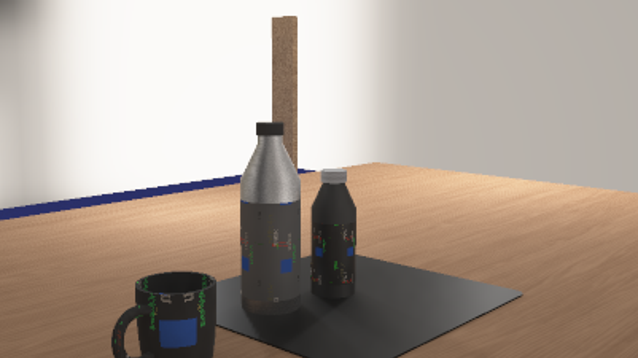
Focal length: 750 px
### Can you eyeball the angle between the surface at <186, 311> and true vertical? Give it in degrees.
Approx. 1°

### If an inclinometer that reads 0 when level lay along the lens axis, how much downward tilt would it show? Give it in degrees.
Approx. 9°

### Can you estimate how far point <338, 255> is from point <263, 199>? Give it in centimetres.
Approx. 12.4 centimetres

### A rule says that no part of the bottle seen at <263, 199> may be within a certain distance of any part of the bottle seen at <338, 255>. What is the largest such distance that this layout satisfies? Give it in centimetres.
Approx. 2.8 centimetres

